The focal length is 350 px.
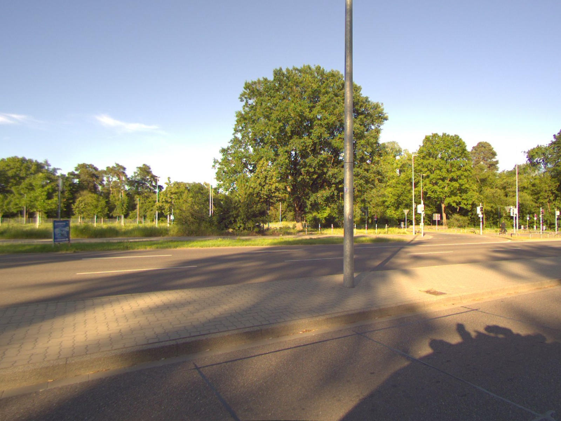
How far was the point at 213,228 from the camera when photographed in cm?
2673

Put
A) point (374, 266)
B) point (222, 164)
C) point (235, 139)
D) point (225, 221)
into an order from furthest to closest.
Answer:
point (235, 139)
point (222, 164)
point (225, 221)
point (374, 266)

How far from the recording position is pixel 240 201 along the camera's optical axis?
27.4 meters

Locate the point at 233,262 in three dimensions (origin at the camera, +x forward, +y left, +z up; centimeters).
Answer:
(1012, 138, -146)

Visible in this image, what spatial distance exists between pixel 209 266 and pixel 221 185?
3307 centimetres

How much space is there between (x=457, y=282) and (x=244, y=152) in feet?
119

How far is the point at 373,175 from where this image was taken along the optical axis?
41.0 meters

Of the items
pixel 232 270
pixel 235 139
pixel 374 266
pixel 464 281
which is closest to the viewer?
pixel 464 281

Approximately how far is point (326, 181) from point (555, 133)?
67.7 meters

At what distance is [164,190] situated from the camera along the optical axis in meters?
44.9

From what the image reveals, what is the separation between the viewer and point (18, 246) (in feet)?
46.0

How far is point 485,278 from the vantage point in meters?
7.45

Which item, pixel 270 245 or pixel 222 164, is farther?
pixel 222 164

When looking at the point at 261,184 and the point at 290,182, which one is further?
the point at 290,182

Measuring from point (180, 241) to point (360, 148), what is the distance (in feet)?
90.7

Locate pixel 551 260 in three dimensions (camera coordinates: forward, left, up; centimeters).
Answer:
(1051, -830, -148)

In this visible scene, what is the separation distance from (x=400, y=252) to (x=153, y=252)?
952cm

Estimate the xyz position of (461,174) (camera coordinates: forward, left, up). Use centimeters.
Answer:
(7534, -3964, 764)

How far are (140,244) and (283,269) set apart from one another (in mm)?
9554

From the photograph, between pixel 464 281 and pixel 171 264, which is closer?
pixel 464 281

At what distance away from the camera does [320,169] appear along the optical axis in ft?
144

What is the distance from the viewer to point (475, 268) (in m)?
8.66

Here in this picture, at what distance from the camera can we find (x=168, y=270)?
28.1 ft
